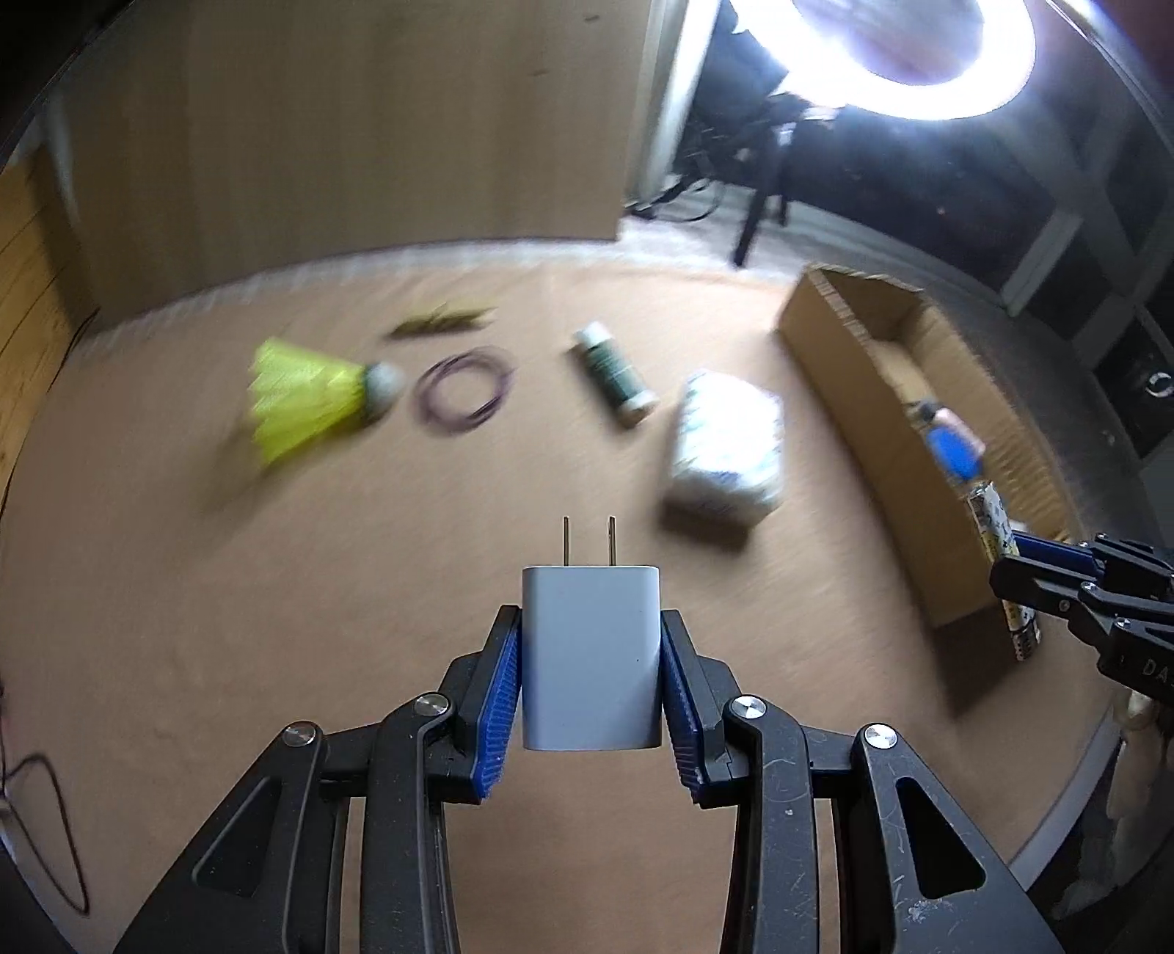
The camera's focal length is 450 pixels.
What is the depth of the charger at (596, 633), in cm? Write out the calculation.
Actual size ≈ 3.3 cm
Endpoints: (521, 634), (659, 633)
Apparent size = √((659 - 521)² + (634 - 633)²) = 138 px
Distance = focal length × actual size / apparent size = 450 × 3.3 / 138 = 10.8 cm
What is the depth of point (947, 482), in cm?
18.5
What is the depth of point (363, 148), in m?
0.236
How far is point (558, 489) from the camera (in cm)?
21.9
